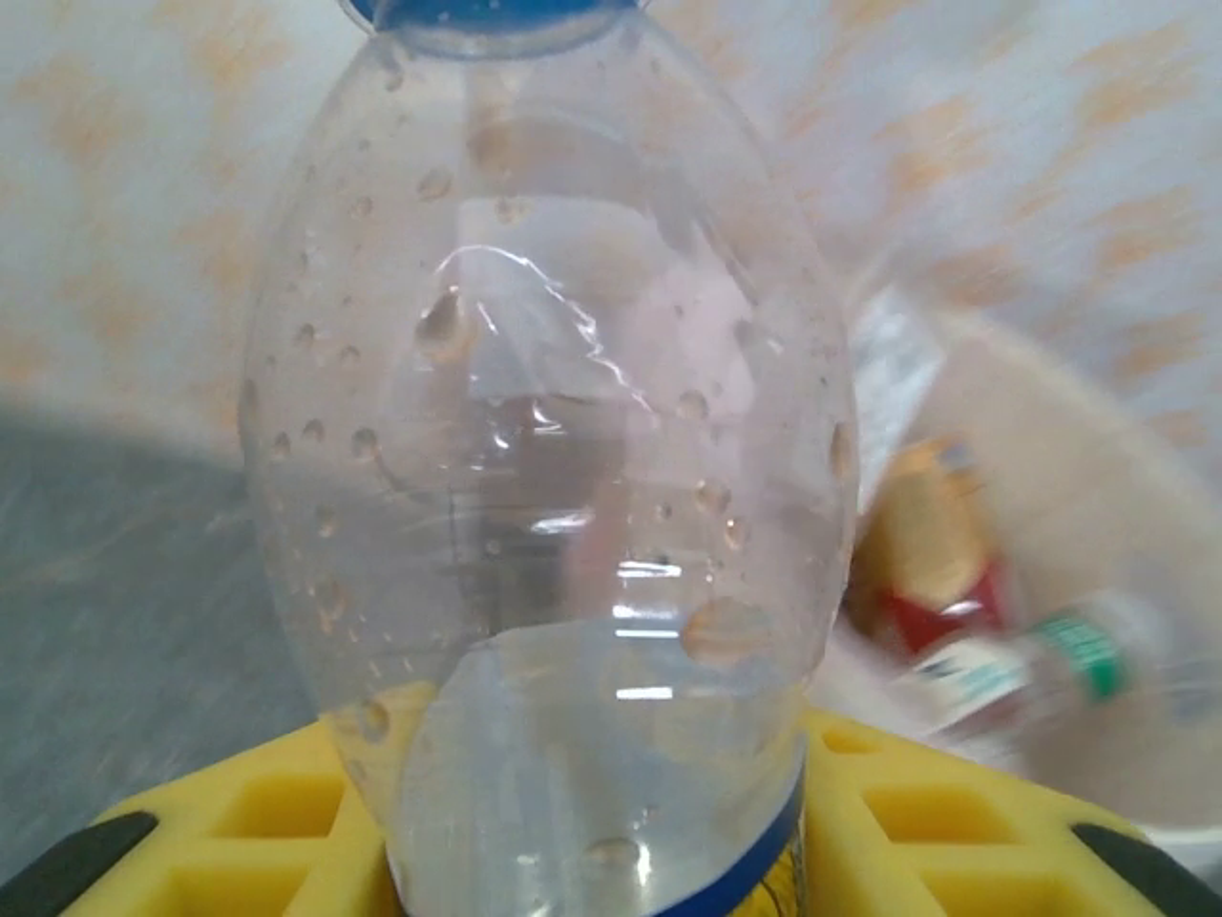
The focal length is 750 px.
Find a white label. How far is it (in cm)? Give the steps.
Pixel: (969, 673)
Edges: (946, 646), (981, 710)
Apparent size = sqrt((981 - 946)^2 + (710 - 646)^2) = 73 px
Actual size: about 3.0 cm
Depth = focal length * actual size / apparent size = 750 * 3.0 / 73 = 30.8 cm
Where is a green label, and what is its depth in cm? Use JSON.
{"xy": [1079, 640], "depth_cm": 31.7}
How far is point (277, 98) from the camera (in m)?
0.380
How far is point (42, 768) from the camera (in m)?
0.380
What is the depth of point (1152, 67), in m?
0.362
